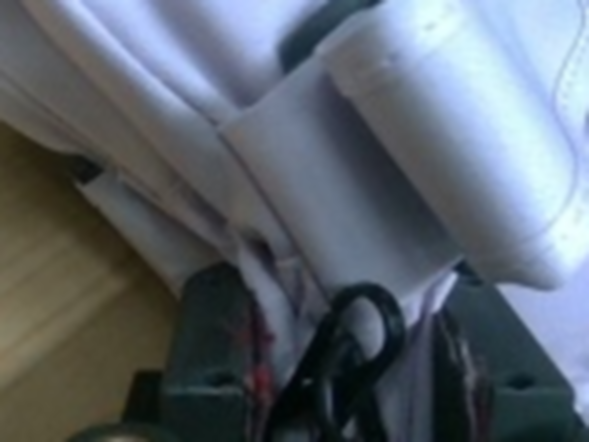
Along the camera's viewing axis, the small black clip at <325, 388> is 9 cm out.
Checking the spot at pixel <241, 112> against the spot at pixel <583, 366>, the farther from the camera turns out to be the spot at pixel <583, 366>.
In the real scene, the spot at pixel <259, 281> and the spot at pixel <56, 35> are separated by 4 cm, point to point.
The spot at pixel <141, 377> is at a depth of 9 cm.
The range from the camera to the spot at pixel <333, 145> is 9 cm.
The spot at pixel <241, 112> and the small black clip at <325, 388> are 3 cm apart.
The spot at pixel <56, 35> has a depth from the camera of 9 cm.
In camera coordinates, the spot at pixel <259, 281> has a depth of 10 cm.
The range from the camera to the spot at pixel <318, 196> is 9 cm.
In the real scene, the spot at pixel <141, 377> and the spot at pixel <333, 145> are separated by 3 cm, point to point.
